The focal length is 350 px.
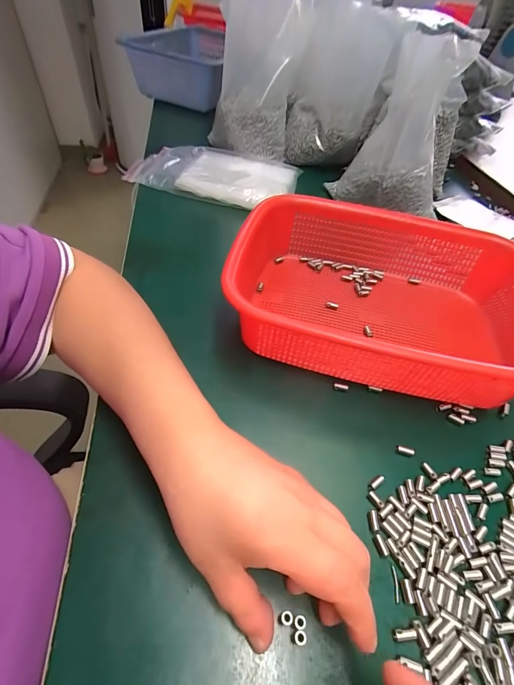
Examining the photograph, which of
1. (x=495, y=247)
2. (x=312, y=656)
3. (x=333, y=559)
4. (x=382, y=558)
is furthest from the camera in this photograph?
(x=495, y=247)

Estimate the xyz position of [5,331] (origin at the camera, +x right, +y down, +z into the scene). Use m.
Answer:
(-0.171, -0.008, 0.235)

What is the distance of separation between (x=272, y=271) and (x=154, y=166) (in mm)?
291

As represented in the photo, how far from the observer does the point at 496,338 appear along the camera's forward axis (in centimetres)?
35.5

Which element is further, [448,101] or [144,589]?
[448,101]

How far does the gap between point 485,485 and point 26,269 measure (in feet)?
1.229

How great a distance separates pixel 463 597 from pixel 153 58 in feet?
3.138

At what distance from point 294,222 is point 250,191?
5.47 inches

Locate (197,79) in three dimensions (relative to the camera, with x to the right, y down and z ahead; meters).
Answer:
(-0.123, -0.542, 0.711)

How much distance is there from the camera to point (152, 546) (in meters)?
0.215

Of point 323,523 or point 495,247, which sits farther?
point 495,247

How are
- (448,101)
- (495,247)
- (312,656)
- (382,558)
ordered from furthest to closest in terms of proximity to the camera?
(448,101) → (495,247) → (382,558) → (312,656)

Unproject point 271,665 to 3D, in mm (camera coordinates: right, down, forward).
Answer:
(8, 175, 187)

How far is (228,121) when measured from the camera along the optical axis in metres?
0.566

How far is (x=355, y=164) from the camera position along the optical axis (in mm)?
495

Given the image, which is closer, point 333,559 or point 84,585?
point 333,559

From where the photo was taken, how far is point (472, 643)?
7.75 inches

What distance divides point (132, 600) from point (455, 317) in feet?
1.252

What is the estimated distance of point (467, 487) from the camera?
0.258 meters

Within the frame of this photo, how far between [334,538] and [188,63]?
87.4 cm

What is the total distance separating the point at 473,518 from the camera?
24.5cm

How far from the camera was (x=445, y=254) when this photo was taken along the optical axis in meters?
0.382

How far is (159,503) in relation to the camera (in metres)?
0.228
